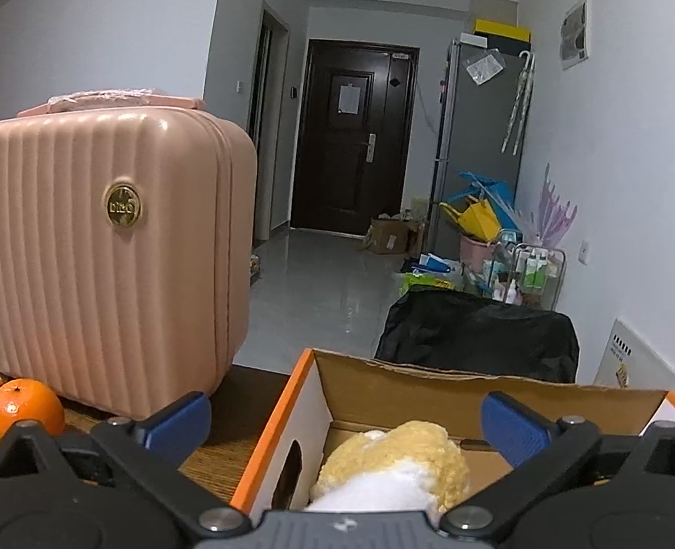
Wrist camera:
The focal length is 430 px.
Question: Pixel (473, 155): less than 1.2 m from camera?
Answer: No

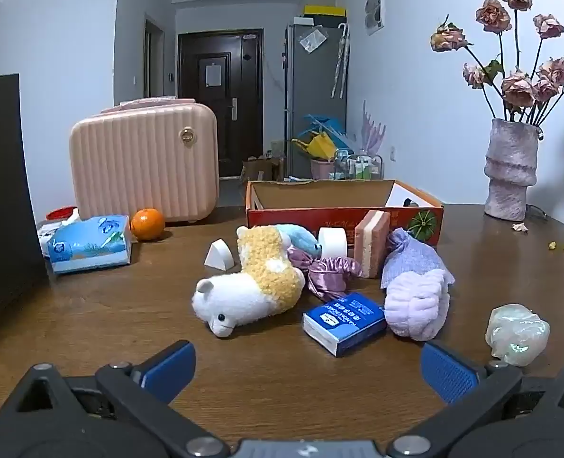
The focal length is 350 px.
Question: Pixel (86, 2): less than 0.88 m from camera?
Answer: No

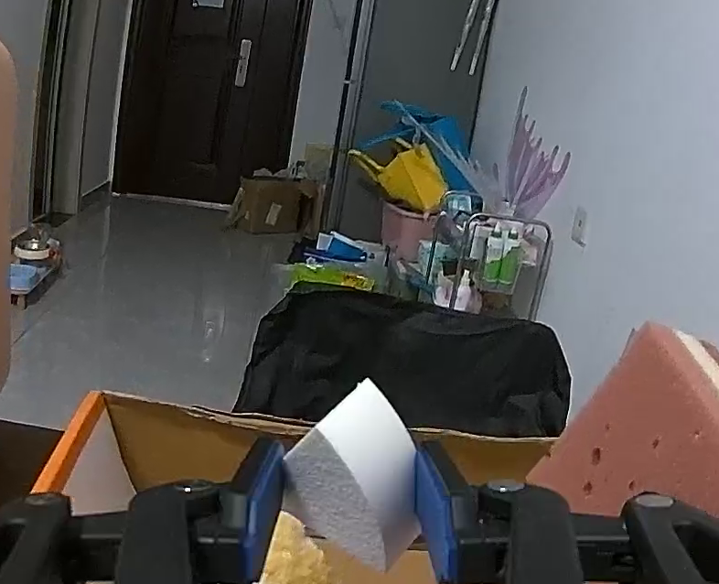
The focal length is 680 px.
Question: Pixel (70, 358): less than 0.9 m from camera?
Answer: No

